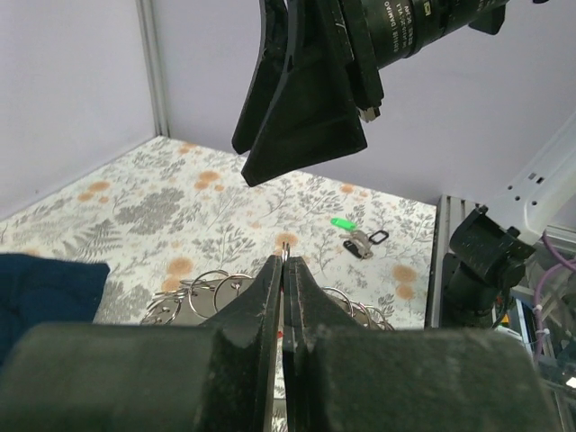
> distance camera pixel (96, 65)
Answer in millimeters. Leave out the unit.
715
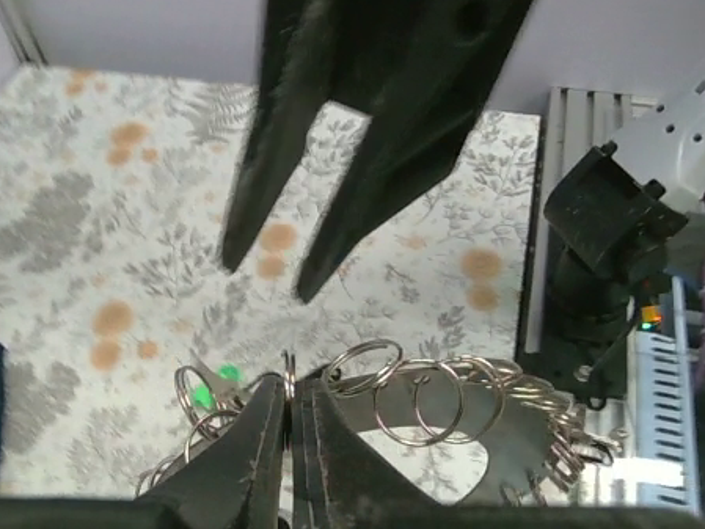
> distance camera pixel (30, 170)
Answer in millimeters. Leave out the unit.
704
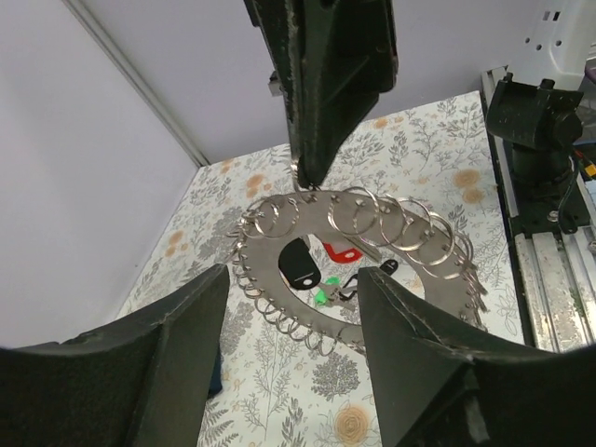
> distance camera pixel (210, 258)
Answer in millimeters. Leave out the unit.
711
